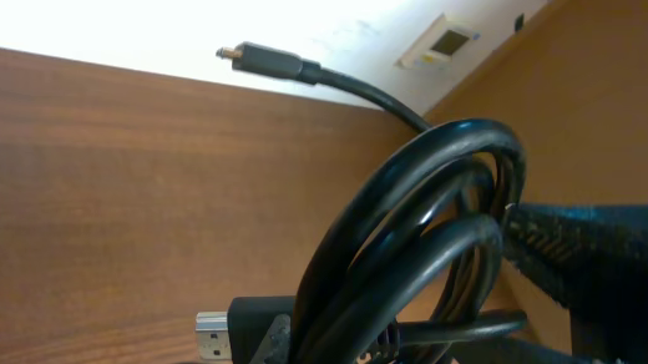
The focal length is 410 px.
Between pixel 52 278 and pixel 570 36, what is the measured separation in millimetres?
974

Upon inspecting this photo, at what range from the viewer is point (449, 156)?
89mm

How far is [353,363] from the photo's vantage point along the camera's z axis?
71 millimetres

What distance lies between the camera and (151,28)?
0.56 meters

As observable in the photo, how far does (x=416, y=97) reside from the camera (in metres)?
0.98

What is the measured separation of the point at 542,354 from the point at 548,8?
0.94m

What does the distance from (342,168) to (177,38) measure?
357mm

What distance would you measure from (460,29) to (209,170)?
1.826 feet

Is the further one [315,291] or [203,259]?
[203,259]

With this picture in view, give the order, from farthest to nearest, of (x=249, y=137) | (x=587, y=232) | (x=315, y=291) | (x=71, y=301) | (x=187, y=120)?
(x=249, y=137) > (x=187, y=120) > (x=71, y=301) > (x=587, y=232) > (x=315, y=291)

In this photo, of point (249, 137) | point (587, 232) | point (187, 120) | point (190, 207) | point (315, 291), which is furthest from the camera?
point (249, 137)

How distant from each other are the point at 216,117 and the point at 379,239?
60.9 cm

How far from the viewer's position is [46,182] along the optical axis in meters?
0.45

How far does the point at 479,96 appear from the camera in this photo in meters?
0.97

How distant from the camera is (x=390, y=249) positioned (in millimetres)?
84

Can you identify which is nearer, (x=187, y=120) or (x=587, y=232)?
(x=587, y=232)

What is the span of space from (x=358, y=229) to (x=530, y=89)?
93.8 centimetres

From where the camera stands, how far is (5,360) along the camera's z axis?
0.35m

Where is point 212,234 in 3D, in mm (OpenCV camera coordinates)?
(-149, 71, 534)

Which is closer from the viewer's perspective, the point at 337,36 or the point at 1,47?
the point at 1,47

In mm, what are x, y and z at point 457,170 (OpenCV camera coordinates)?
(30, -3, 93)

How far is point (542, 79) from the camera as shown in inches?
34.22

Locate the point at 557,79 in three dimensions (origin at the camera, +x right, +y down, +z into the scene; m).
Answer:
(0.481, -0.211, 0.847)
